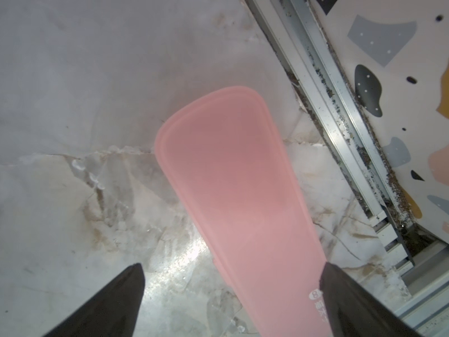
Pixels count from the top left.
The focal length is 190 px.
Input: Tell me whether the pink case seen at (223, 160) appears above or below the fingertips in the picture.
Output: Above
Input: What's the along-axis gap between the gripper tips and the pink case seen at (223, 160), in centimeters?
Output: 4.5 centimeters
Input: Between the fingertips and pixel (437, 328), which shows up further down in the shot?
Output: Pixel (437, 328)
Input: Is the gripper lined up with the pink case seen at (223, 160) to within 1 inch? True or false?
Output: False
